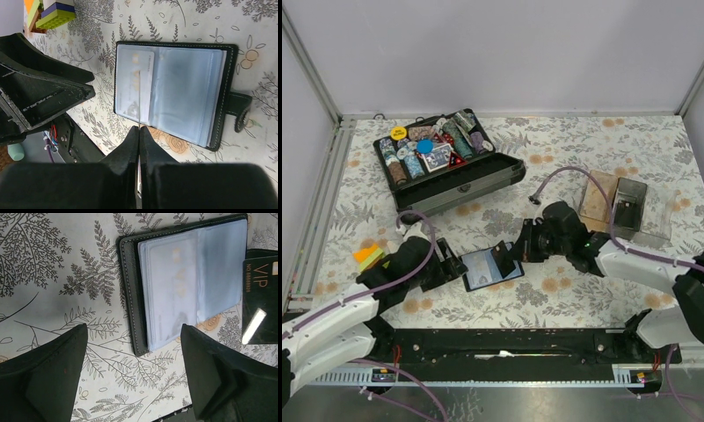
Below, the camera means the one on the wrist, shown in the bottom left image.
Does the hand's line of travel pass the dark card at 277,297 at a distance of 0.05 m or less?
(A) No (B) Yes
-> (A) No
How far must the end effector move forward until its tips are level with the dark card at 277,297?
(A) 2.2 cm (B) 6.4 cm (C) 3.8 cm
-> (C) 3.8 cm
